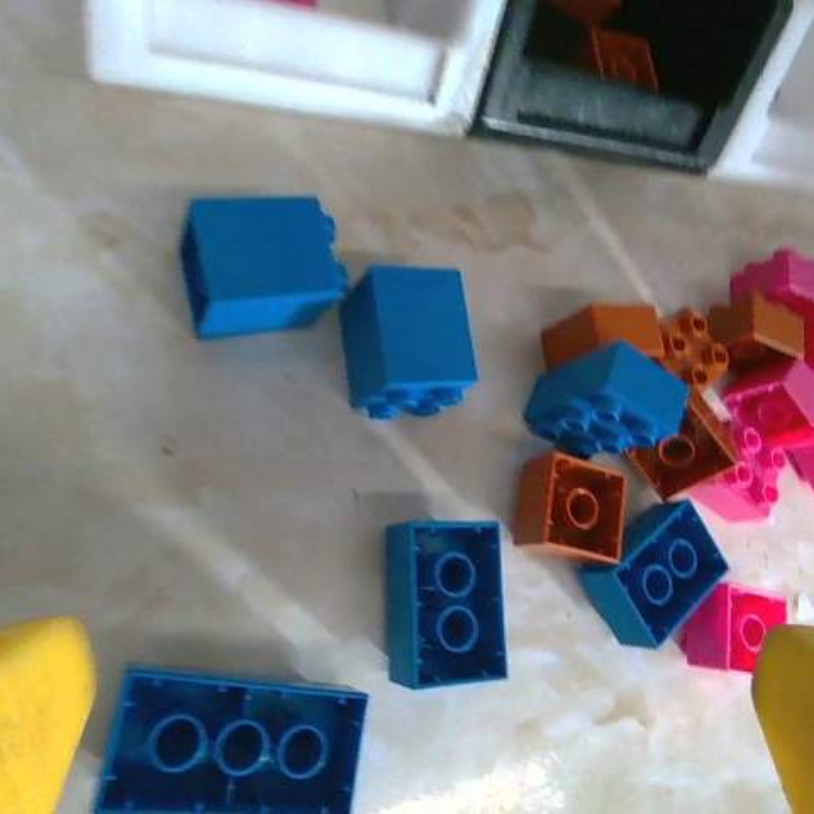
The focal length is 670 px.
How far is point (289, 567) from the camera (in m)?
0.20
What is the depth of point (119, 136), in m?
0.21
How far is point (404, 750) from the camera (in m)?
0.21
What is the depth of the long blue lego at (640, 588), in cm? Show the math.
True size ≈ 5.1 cm
Opposite edges: (607, 621), (704, 527)
Size in pixels = sqrt((704 - 607)^2 + (621 - 527)^2) = 135 px
Distance from the camera = focal length * true size / size in pixels = 670 * 5.1 / 135 = 25.3 cm
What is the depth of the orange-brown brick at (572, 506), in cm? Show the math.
True size ≈ 3.7 cm
Opposite edges: (517, 500), (623, 513)
Size in pixels = sqrt((623 - 517)^2 + (513 - 500)^2) = 107 px
Distance from the camera = focal length * true size / size in pixels = 670 * 3.7 / 107 = 23.2 cm
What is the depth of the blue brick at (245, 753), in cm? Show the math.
True size ≈ 6.3 cm
Opposite edges: (109, 739), (357, 765)
Size in pixels = sqrt((357 - 109)^2 + (765 - 739)^2) = 249 px
Distance from the camera = focal length * true size / size in pixels = 670 * 6.3 / 249 = 17.0 cm
